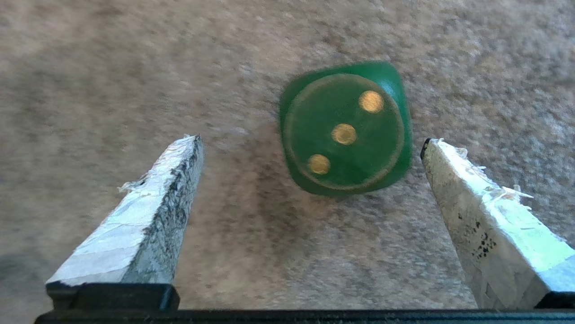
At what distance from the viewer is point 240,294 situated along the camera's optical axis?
20.1 centimetres

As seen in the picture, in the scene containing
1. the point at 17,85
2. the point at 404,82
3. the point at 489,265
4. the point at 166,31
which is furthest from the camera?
the point at 17,85

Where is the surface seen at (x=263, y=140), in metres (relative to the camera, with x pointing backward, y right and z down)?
(-0.181, -0.015, -0.016)

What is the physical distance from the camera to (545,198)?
158 millimetres

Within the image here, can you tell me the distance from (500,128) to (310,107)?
11.4 centimetres

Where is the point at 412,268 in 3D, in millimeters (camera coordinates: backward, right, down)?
(-177, 75, 63)

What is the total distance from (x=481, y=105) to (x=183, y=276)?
0.218 m

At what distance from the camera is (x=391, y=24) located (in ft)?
0.520

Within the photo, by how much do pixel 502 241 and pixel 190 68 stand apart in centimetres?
17.9

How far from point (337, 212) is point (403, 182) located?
0.043 meters

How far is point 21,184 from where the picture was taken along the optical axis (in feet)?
0.725

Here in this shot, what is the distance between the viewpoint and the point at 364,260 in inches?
7.13

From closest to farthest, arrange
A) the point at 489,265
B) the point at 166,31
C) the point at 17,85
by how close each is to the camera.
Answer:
the point at 489,265, the point at 166,31, the point at 17,85

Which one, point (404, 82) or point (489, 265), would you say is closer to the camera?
point (489, 265)

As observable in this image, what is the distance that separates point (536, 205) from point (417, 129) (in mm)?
77

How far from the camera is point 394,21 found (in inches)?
6.23

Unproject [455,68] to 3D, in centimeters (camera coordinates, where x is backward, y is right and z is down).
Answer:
(-15.6, 9.1, -5.3)

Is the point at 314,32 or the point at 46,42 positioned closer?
the point at 314,32

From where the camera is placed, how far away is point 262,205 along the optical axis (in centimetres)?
18.8

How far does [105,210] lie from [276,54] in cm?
16.4

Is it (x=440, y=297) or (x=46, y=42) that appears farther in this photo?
(x=46, y=42)

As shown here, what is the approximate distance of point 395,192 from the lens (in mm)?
171

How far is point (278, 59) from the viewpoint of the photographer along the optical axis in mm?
173
